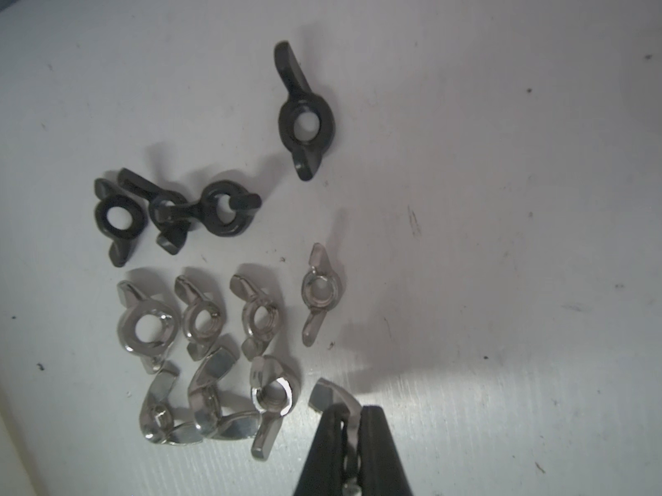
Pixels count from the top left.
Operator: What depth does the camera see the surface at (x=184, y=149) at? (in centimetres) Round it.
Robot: 11 centimetres
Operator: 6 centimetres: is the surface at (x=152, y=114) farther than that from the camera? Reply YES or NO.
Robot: YES
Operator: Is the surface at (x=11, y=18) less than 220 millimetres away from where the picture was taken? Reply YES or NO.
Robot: YES
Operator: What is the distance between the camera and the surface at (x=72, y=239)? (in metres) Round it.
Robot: 0.12 metres
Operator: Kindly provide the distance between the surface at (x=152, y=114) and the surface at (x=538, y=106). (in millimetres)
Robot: 139 millimetres
